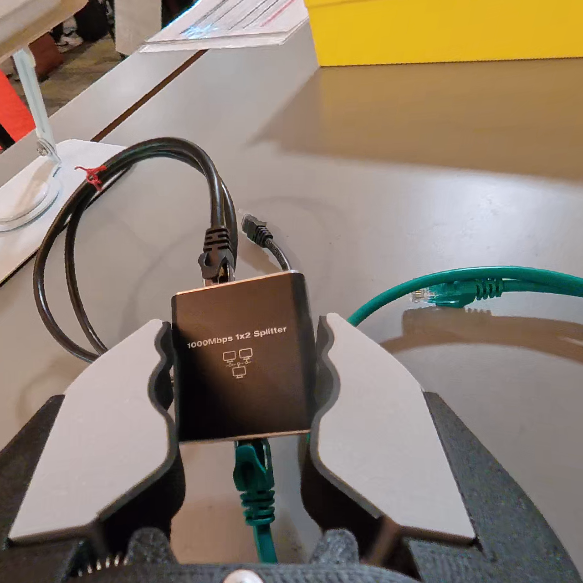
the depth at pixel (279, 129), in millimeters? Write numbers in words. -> Three hundred sixty-three millimetres.
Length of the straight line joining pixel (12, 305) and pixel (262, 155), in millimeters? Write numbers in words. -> Two hundred forty-six millimetres.
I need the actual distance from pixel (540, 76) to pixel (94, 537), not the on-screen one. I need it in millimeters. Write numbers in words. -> Three hundred ninety-two millimetres.
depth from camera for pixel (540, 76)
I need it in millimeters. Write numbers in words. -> Three hundred twenty-one millimetres.
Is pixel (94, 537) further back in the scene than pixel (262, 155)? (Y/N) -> N.
